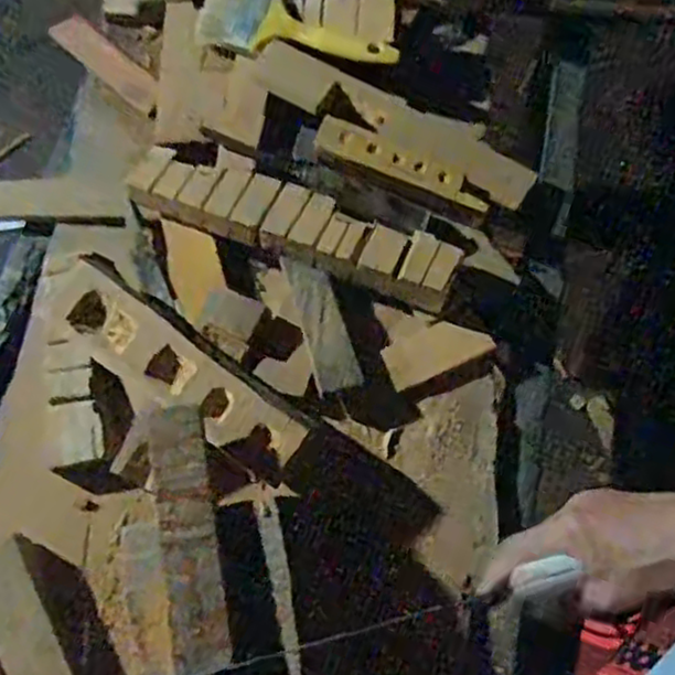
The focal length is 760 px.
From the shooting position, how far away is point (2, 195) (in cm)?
74.9

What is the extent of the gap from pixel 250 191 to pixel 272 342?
0.443 ft

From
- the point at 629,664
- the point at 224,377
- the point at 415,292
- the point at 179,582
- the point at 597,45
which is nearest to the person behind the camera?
the point at 629,664

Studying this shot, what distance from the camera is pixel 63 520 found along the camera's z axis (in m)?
0.608

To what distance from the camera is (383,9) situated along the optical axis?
74.6 centimetres

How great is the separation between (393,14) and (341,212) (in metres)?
0.228

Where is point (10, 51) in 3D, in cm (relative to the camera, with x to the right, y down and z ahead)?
(-33.2, -29.0, 79.3)

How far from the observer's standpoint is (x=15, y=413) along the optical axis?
0.623 metres

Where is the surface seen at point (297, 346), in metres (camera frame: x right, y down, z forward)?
(-0.033, 0.009, 0.639)

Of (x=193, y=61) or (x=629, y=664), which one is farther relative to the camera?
(x=193, y=61)

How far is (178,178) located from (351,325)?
0.208 metres

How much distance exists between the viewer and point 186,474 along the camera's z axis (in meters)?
0.520

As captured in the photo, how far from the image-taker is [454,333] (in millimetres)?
650

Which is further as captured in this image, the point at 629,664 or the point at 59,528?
the point at 59,528

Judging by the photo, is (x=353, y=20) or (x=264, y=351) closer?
(x=264, y=351)

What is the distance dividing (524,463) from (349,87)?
38.5 cm

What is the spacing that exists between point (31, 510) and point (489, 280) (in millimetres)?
428

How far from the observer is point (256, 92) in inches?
29.17

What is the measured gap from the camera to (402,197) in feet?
2.212

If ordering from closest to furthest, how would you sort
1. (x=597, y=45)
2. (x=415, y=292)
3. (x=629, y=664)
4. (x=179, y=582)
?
(x=629, y=664) → (x=179, y=582) → (x=415, y=292) → (x=597, y=45)

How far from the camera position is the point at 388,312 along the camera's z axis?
2.140 ft

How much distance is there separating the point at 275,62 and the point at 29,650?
0.555m

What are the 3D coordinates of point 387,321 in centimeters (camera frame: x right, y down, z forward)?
(4.4, -1.3, 65.1)
